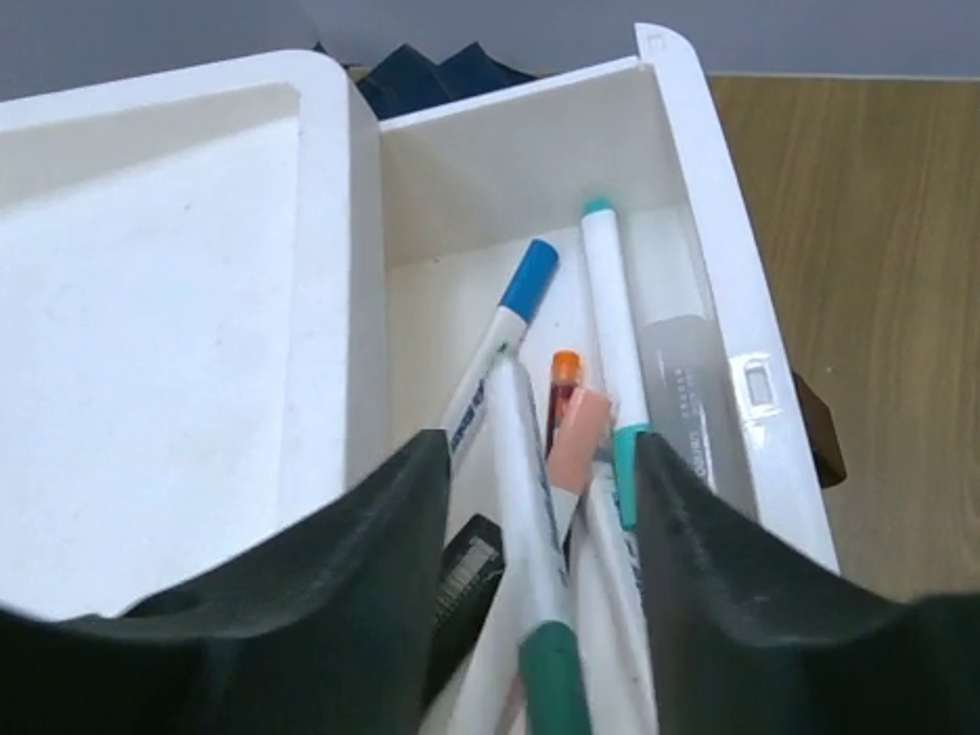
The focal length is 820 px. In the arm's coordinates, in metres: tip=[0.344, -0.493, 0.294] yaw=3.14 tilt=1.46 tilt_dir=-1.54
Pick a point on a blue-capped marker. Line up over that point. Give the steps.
Blue-capped marker: pixel (535, 273)
Spot straight below the gripper: (579, 505)
Error right in the image: about -0.033 m
Error up in the image: about 0.116 m
Image right, in the arm's axes = (cos(yaw), sin(yaw)) = (cos(3.14), sin(3.14)) = (-1.000, 0.002)
Image up, in the arm's axes = (-sin(yaw), cos(yaw)) = (-0.002, -1.000)
Move = error right * image right + error up * image up = -0.033 * (-1.000, 0.002) + 0.116 * (-0.002, -1.000) = (0.033, -0.116) m
Target = tip + move = (0.344, -0.493) + (0.033, -0.116) = (0.377, -0.609) m
Length of the move = sqrt(0.033^2 + (-0.116)^2) = 0.121 m
Lined up before the move (within 0.02 m)? 0.121 >= 0.02, so no
